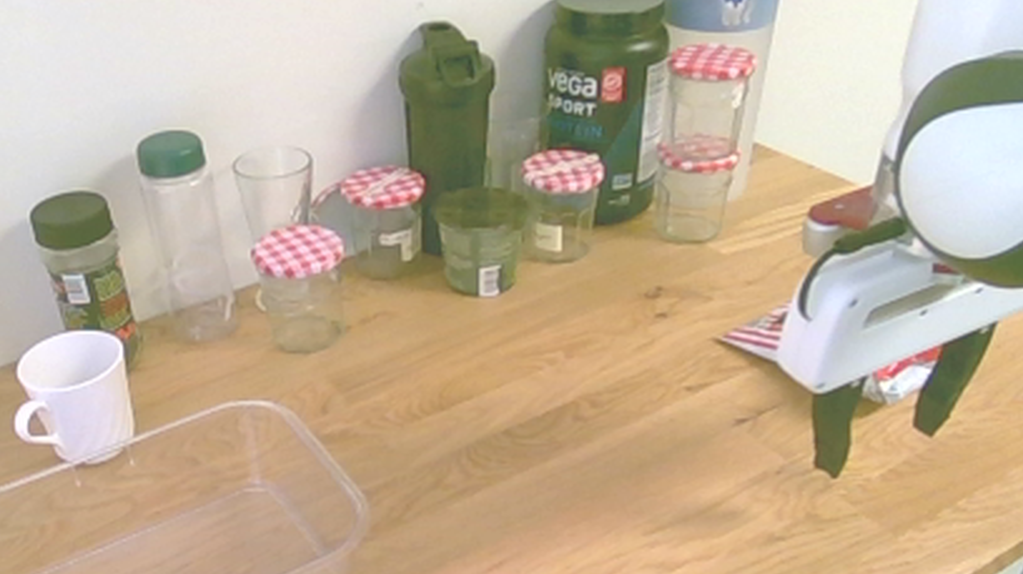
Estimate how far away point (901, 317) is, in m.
0.577
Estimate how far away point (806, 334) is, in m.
0.569
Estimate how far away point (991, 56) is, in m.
0.407
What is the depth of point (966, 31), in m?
0.482
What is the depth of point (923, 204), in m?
0.434
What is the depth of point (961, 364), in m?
0.645
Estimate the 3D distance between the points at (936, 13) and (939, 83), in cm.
9.1
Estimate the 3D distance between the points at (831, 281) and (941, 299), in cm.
8.7
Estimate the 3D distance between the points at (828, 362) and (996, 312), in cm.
13.3
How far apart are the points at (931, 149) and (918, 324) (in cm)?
19.7
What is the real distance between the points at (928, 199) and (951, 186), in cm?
1.3
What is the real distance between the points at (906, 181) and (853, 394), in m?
0.207
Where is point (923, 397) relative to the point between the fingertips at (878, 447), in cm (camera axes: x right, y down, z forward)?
3.1, -3.4, 0.1
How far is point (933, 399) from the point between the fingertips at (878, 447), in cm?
4.8
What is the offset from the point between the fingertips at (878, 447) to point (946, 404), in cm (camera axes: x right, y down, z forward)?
3.8, -3.0, -1.5
